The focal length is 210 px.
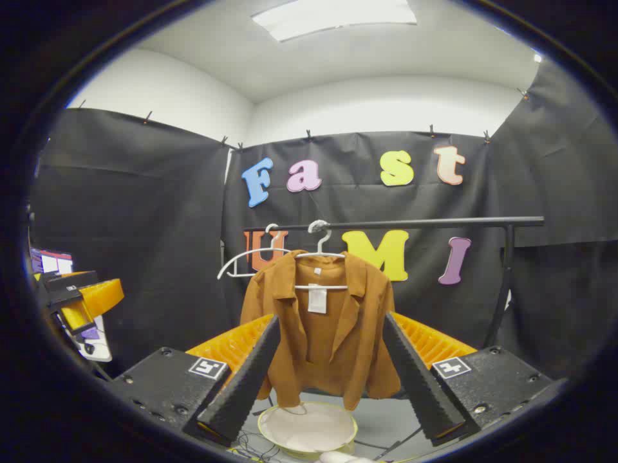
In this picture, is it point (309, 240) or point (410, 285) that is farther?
point (309, 240)

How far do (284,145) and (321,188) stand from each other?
1.559 ft

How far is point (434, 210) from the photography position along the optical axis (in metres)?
0.953

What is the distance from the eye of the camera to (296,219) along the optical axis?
3.890 feet

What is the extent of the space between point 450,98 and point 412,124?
65.4cm

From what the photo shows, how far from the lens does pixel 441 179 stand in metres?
0.958

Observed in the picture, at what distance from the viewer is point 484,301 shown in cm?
76.2

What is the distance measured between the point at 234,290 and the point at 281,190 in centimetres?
79.4

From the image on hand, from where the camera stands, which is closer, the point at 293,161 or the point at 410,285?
the point at 410,285

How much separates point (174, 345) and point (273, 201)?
1.294m

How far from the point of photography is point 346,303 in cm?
49.1

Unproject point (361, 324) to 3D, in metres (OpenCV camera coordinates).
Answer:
(0.132, 0.277, 0.476)

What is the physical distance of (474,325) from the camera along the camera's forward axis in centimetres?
75.9

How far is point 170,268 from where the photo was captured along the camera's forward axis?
3.357 feet

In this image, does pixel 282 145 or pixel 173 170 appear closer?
pixel 173 170

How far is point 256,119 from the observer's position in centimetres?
193.5

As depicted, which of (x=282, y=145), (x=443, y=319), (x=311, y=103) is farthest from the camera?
(x=311, y=103)

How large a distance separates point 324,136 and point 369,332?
1266 millimetres

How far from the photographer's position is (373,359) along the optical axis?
486 mm

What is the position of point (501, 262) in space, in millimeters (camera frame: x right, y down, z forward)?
(1056, 188, 756)

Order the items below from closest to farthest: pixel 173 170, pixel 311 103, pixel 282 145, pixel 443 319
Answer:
pixel 443 319 < pixel 173 170 < pixel 282 145 < pixel 311 103

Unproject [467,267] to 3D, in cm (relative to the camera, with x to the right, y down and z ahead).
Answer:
(82.8, 21.6, 83.4)

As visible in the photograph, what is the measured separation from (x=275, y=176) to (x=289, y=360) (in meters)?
1.152
